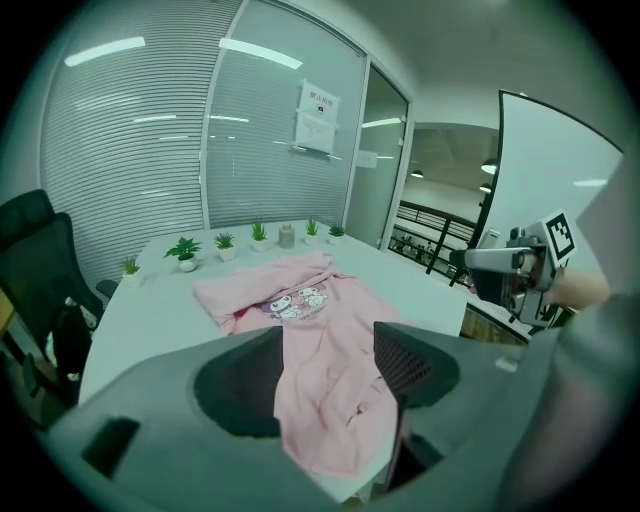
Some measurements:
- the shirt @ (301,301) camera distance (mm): 346
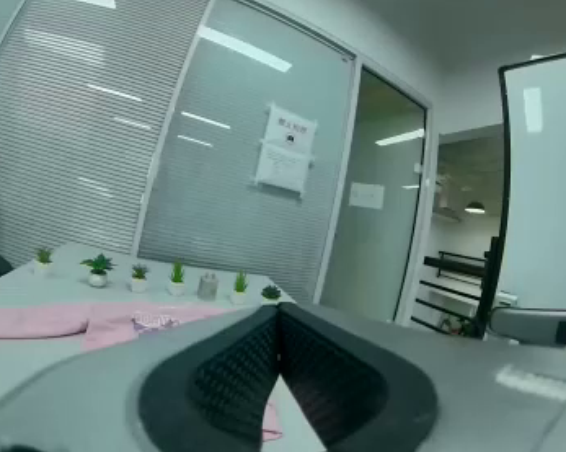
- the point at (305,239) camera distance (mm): 1543
